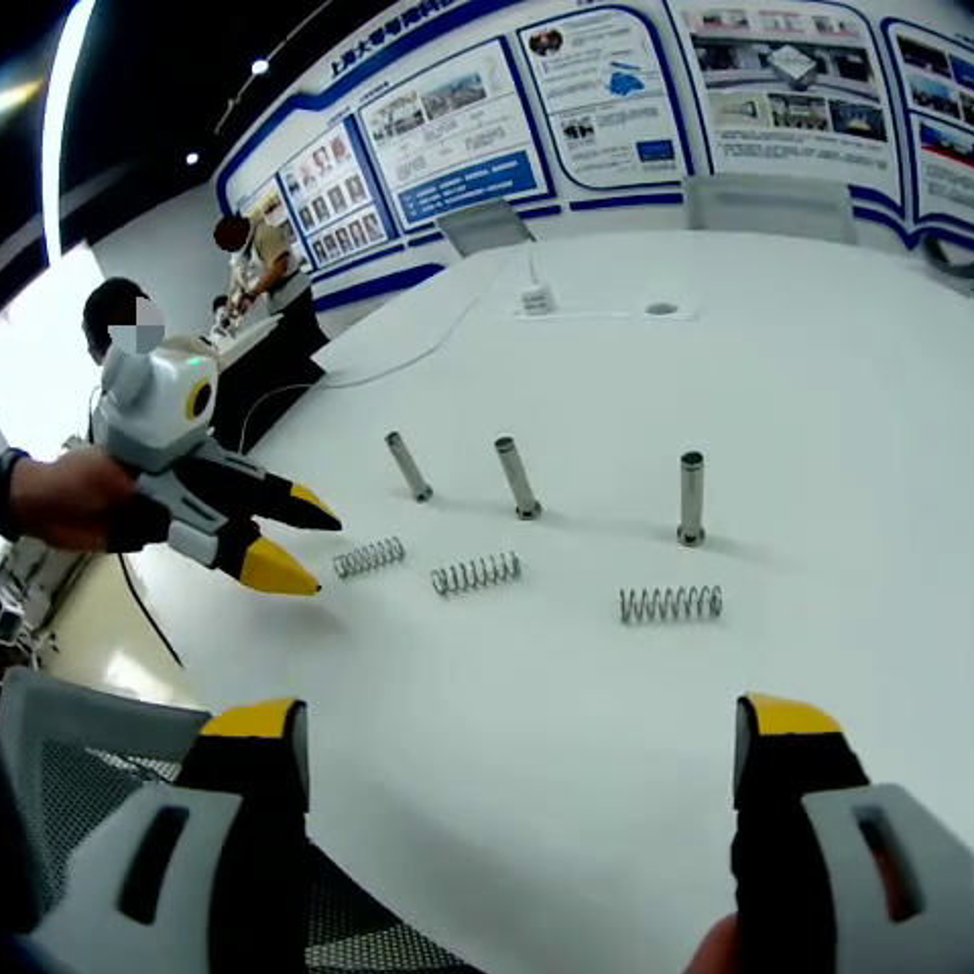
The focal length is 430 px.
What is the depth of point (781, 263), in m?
0.552
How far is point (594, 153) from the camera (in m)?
1.589
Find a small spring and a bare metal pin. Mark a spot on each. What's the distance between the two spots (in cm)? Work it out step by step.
Small spring: at (470, 574), depth ≈ 25.7 cm
Bare metal pin: at (399, 448), depth ≈ 29.0 cm
Offset across the image ≈ 9.8 cm
Depth offset = 29.0 - 25.7 = 3.3 cm
Distance = √(offset across the image² + depth offset²) = √(9.8² + 3.3²) = 10.3 cm
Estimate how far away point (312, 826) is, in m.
0.155
